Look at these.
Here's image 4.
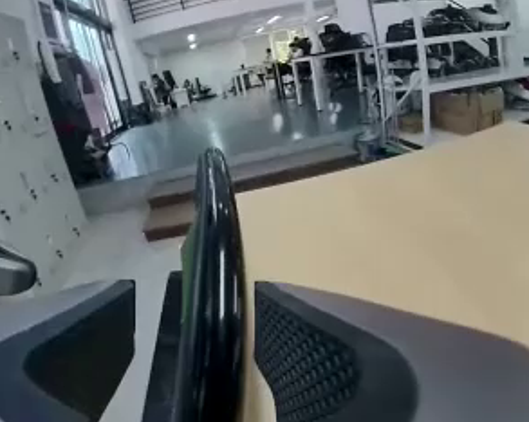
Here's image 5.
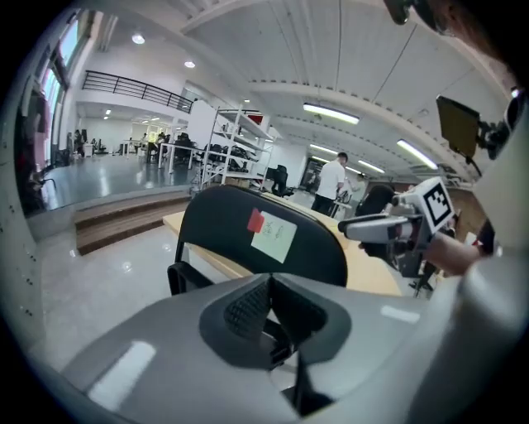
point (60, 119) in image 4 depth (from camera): 201 cm
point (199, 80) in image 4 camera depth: 487 cm
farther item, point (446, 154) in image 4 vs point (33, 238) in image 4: Point (33, 238) in image 4
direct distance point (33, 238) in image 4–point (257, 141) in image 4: 210 cm
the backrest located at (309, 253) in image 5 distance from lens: 21 cm
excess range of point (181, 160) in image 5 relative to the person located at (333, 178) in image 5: 174 cm
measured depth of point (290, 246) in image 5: 23 cm
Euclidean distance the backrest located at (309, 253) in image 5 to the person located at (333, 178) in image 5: 216 cm
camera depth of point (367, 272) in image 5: 44 cm
